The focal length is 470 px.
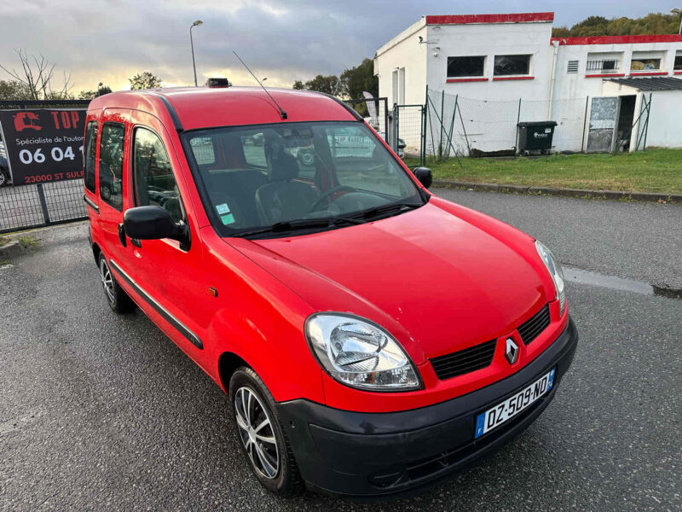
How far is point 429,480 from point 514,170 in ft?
39.8

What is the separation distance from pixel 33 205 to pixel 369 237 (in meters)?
10.3

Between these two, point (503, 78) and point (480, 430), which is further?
point (503, 78)

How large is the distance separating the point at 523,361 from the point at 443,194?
8283mm

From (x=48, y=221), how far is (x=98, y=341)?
17.8 ft

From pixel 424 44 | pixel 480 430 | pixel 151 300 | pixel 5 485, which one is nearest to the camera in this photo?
pixel 480 430

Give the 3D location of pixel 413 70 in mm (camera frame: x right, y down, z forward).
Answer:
(2940, -7479, 18781)

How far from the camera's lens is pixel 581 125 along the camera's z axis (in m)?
18.6

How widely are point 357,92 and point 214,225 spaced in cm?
7913

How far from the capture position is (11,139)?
7.32 m

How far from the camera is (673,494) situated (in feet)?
7.05

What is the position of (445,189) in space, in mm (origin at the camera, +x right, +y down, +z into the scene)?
(2383, -1527, 10625)

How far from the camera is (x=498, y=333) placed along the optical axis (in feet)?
6.39

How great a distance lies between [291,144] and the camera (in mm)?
2967

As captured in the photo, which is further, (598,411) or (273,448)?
(598,411)

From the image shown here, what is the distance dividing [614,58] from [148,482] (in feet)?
76.5

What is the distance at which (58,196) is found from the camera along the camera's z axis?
986cm

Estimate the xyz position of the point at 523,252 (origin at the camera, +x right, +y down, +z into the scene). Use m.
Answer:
(0.98, -0.02, 2.50)

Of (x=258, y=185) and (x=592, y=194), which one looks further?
(x=592, y=194)

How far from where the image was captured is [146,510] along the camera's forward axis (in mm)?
2203

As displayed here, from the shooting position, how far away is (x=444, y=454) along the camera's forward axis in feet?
6.04

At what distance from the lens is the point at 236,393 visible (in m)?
2.32

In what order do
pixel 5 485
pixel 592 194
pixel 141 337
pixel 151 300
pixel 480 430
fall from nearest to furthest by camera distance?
pixel 480 430
pixel 5 485
pixel 151 300
pixel 141 337
pixel 592 194
